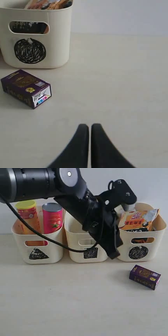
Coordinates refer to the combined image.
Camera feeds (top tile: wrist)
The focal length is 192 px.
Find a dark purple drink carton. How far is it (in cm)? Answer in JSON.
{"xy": [25, 88], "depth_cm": 36.4}
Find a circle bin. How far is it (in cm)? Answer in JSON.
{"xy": [58, 42], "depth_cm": 43.3}
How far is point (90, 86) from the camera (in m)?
0.433
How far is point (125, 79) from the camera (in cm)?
46.3
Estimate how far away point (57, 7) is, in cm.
44.5
